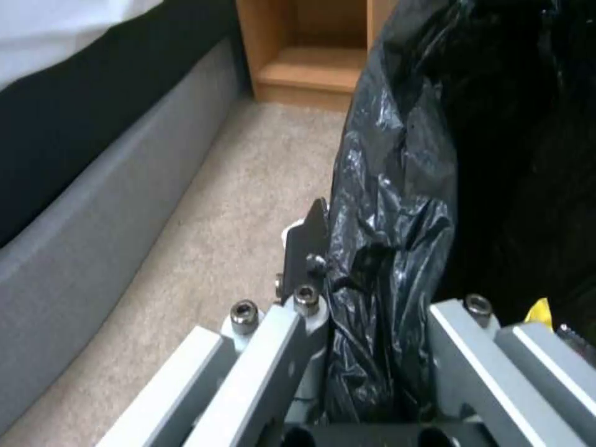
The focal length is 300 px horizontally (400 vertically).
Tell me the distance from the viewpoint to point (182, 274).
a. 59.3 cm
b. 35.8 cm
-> a. 59.3 cm
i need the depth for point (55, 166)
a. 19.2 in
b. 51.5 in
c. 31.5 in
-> a. 19.2 in
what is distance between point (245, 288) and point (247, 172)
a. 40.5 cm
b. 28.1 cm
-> b. 28.1 cm
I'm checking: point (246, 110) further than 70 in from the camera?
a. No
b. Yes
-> a. No
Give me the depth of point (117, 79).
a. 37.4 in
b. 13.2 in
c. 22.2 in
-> c. 22.2 in
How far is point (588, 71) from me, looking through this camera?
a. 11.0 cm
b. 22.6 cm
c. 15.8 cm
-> c. 15.8 cm
